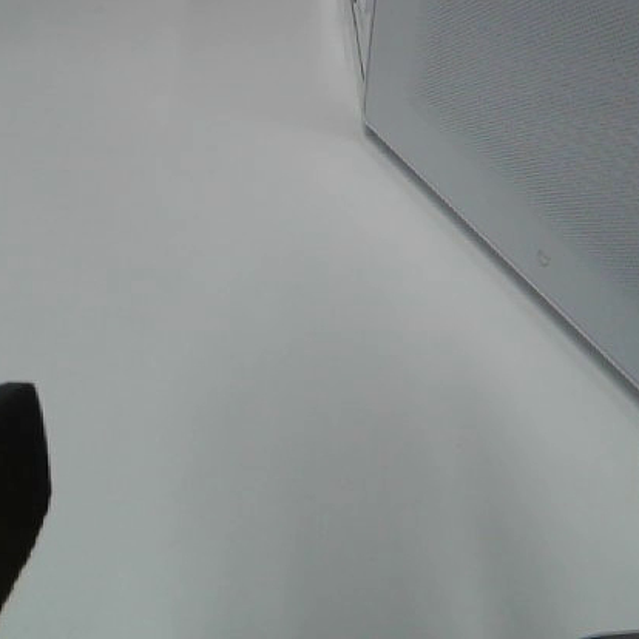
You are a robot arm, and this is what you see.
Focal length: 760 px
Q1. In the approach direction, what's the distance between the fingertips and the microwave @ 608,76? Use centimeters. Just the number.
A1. 24.0

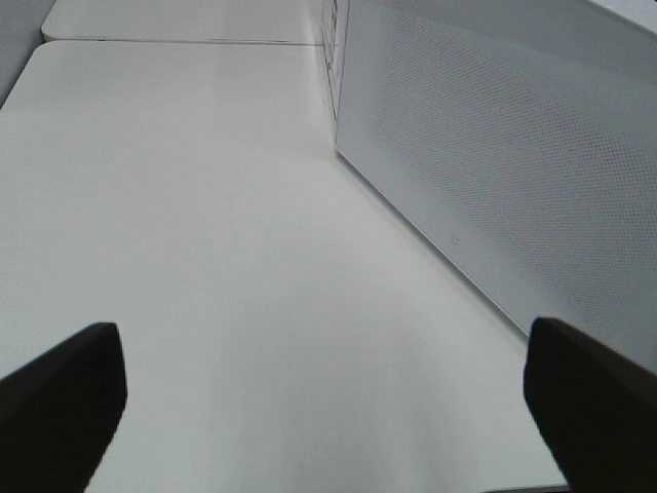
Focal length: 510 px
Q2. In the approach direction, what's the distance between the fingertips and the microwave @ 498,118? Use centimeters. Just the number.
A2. 24.0

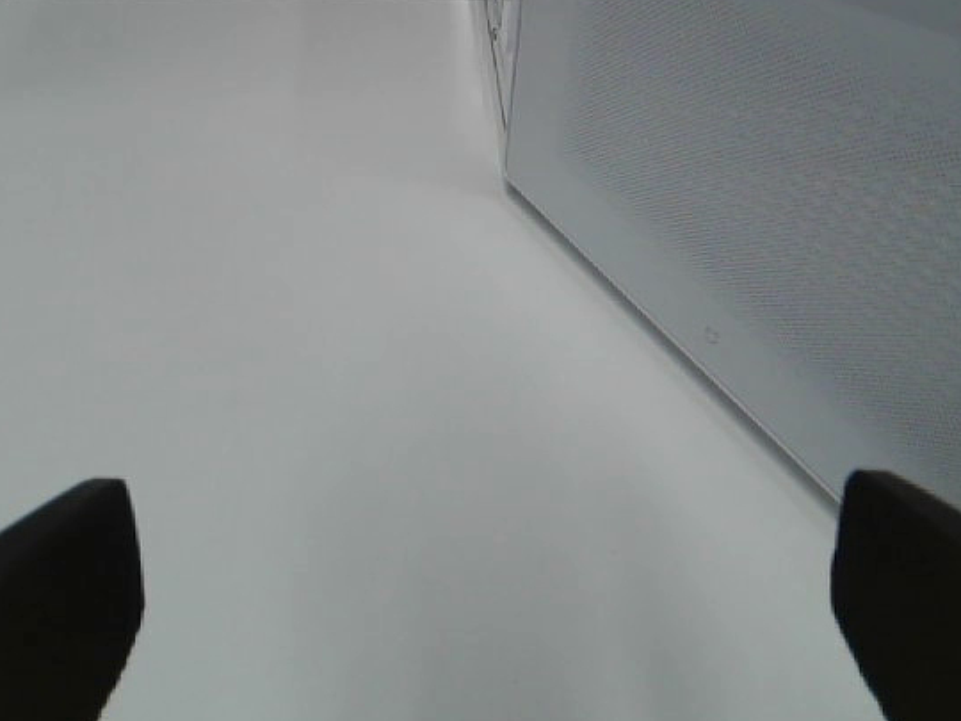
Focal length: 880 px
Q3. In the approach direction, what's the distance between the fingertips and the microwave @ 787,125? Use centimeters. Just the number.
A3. 24.0

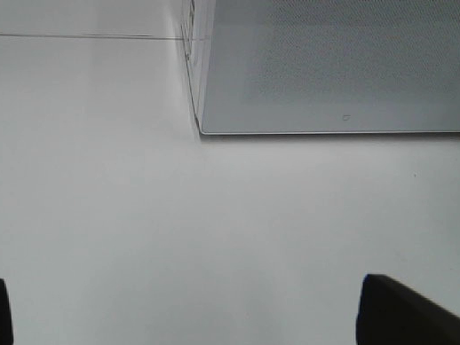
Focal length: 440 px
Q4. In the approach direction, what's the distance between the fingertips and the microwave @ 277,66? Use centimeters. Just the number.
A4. 38.2

